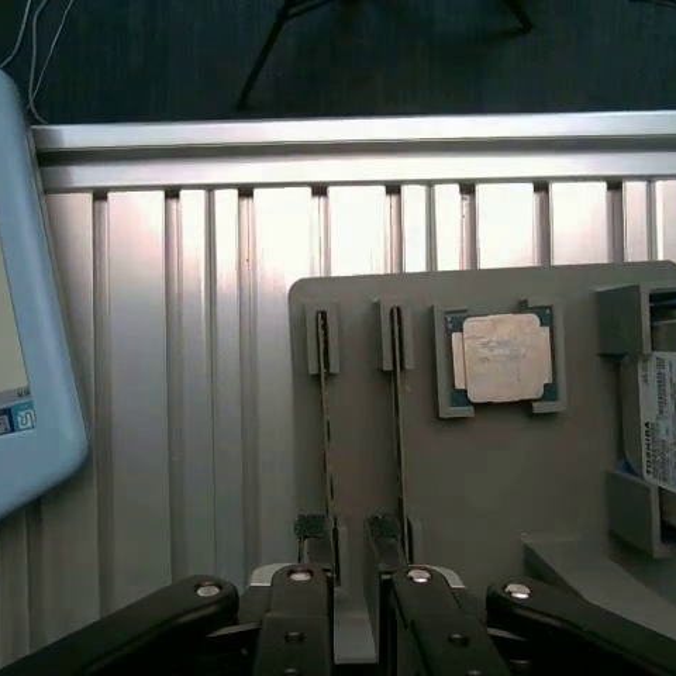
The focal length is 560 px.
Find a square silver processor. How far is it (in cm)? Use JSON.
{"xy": [502, 351], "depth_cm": 27.5}
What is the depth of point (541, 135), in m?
0.298
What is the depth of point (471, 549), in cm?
28.8
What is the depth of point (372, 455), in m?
0.289
